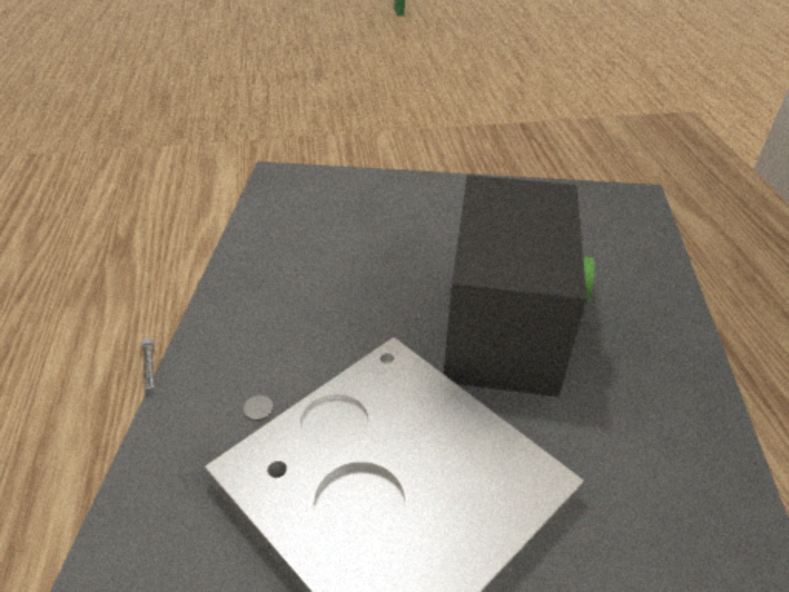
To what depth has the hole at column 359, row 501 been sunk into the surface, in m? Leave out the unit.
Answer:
0.008
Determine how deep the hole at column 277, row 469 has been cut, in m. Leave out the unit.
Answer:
0.013
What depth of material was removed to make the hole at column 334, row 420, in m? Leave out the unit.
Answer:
0.005
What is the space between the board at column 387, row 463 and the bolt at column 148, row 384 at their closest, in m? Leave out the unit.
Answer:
0.080
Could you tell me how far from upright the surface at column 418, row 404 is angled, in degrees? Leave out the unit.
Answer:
90
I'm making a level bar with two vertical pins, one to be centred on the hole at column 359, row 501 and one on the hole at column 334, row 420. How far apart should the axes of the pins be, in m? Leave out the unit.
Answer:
0.054
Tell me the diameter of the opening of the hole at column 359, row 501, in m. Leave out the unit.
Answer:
0.049
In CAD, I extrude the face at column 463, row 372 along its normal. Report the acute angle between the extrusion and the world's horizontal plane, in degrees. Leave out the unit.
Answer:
0
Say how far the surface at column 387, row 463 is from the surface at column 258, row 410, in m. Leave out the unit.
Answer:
0.095
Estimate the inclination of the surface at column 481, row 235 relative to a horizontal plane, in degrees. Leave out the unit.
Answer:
0
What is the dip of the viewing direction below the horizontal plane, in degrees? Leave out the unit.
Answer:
42
